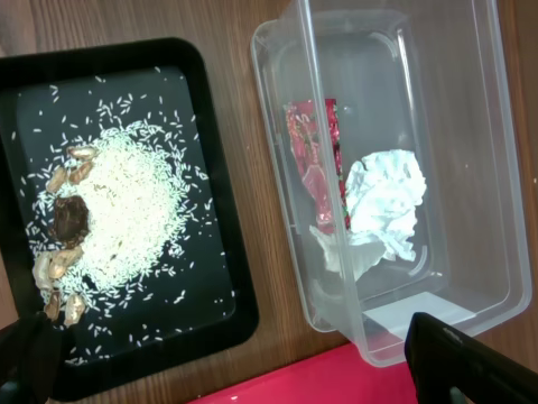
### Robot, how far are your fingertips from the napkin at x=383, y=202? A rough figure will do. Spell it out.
thirty-one centimetres

